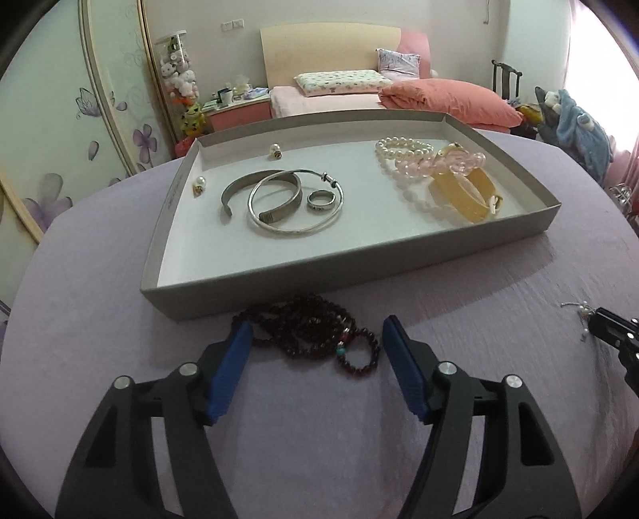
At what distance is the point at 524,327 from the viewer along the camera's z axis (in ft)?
0.37

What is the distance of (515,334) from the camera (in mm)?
111

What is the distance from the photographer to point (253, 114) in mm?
1498

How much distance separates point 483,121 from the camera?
34.93 inches

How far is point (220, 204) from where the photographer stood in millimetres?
199

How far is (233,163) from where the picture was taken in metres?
0.24

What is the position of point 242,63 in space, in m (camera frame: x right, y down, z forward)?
(-0.606, -1.570, 1.411)

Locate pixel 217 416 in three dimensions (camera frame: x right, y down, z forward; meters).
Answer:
(-0.033, 0.051, 0.064)

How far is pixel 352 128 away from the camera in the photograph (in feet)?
0.86

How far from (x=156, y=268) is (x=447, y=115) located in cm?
37.0

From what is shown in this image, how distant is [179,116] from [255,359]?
2.14 meters

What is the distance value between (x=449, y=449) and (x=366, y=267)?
0.10m

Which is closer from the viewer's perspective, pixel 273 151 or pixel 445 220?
pixel 445 220

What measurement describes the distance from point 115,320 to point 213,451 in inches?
4.71

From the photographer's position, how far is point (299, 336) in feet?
0.39

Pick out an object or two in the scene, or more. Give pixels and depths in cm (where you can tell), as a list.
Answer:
- pink bead bracelet (431, 166)
- white pearl bracelet (403, 146)
- thin silver bangle (296, 208)
- yellow translucent bangle (465, 192)
- small silver ring (320, 199)
- shallow grey cardboard tray (360, 264): 12.2 cm

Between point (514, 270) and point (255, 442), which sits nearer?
point (255, 442)

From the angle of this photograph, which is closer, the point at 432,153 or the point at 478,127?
the point at 432,153
